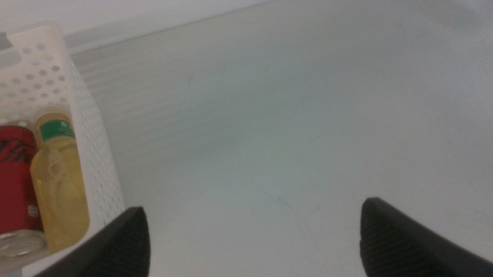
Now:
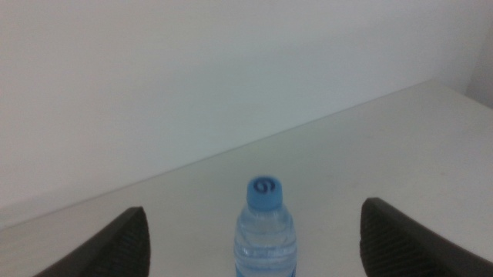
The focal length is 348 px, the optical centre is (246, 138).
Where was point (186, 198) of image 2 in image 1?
[257, 33]
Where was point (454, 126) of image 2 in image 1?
out of view
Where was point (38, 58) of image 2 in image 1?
out of view
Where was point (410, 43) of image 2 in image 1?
out of view
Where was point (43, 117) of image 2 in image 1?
out of view
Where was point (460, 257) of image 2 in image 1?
on the gripper
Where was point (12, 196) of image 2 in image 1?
[106, 13]
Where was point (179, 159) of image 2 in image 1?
out of view
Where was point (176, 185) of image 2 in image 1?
[247, 20]
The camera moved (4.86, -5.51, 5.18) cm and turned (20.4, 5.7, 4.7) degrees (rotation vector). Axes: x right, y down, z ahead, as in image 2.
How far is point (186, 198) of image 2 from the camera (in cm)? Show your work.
In image 1: (257, 33)
Lens distortion: small
Without the rotation = (257, 33) rotated by (-20.4, -5.7, -4.7) degrees = (219, 161)
Shift in y = 161 - 198 = -37 px
Pixels from centre = 161 - 138 = 23 px
Depth = (focal length · move down - pixels from centre · move ahead) / shift = (348 · (-5.51) - 23 · 5.18) / (-37) = (-1917.48 - 119.14) / (-37) = -2036.62 / (-37) = 55.0 cm
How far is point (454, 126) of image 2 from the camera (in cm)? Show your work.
In image 1: out of view, so can't triangulate
Depth by eye ≈ 66.1 cm
